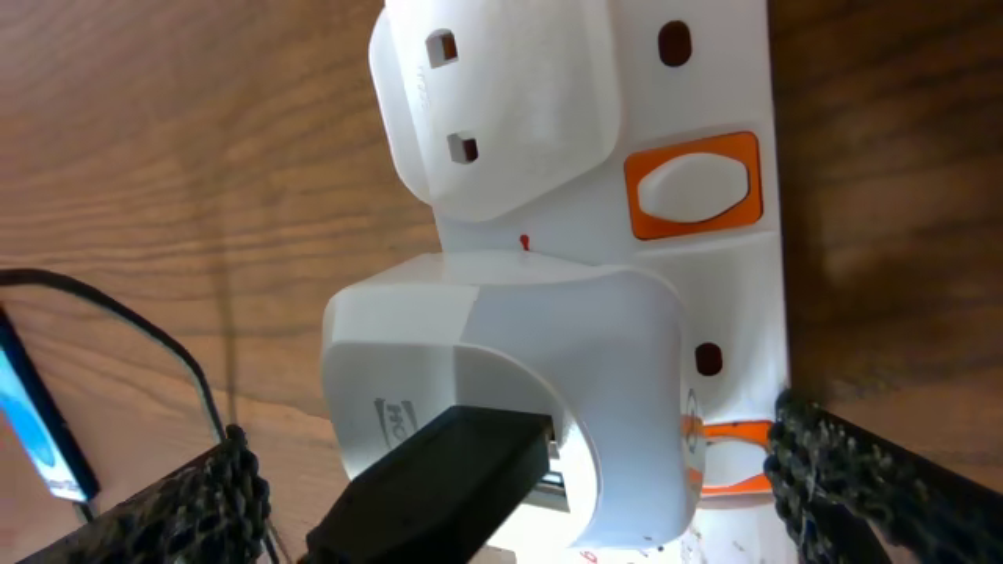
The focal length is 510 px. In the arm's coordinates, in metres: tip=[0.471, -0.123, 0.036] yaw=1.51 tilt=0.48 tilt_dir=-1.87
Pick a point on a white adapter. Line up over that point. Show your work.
White adapter: pixel (502, 390)
Spot straight below the gripper: (577, 361)
Gap right in the image: about 0.007 m (measured parallel to the ground, though from here the point appears left of the landing spot)
Gap up in the image: about 0.026 m (measured parallel to the ground, though from here the point appears below the landing spot)
Image right, in the arm's axes = (cos(yaw), sin(yaw)) = (cos(1.51), sin(1.51)) = (0.061, 0.998)
Image up, in the arm's axes = (-sin(yaw), cos(yaw)) = (-0.998, 0.061)
Move = gap right * image right + gap up * image up = 0.007 * (0.061, 0.998) + 0.026 * (-0.998, 0.061) = (-0.026, 0.009) m
Goal = tip + move = (0.471, -0.123) + (-0.026, 0.009) = (0.445, -0.114) m
Length of the move = sqrt((-0.026)^2 + 0.009^2) = 0.028 m
Lined up already (within 0.02 m)? 0.028 >= 0.02, so no
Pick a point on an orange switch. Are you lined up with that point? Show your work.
Orange switch: pixel (734, 455)
Spot straight below the gripper: (577, 361)
Gap right in the image: about 0.039 m
Gap up in the image: about -0.001 m
Image right, in the arm's axes = (cos(yaw), sin(yaw)) = (cos(1.51), sin(1.51)) = (0.061, 0.998)
Image up, in the arm's axes = (-sin(yaw), cos(yaw)) = (-0.998, 0.061)
Move = gap right * image right + gap up * image up = 0.039 * (0.061, 0.998) + (-0.001) * (-0.998, 0.061) = (0.003, 0.039) m
Goal = tip + move = (0.471, -0.123) + (0.003, 0.039) = (0.474, -0.084) m
Length of the move = sqrt(0.003^2 + 0.039^2) = 0.039 m
Lined up (within 0.02 m)? 0.039 >= 0.02, so no
